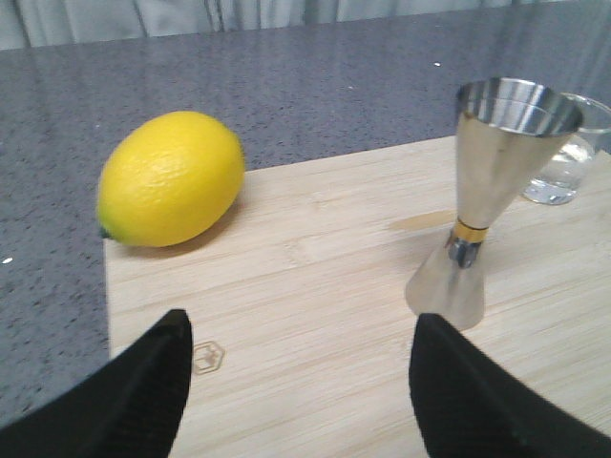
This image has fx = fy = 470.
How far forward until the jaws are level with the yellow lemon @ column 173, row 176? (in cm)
13 cm
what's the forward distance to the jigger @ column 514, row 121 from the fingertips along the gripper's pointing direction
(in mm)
96 mm
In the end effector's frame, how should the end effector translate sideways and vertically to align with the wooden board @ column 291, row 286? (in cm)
1 cm left, 6 cm down
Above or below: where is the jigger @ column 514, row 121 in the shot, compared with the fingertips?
above
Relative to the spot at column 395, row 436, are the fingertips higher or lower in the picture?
higher
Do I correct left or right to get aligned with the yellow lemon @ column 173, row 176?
left
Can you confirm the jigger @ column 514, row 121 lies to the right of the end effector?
yes
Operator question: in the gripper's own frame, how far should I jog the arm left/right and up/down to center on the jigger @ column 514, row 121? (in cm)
9 cm right, 4 cm up
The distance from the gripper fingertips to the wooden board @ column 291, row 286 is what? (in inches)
5 in
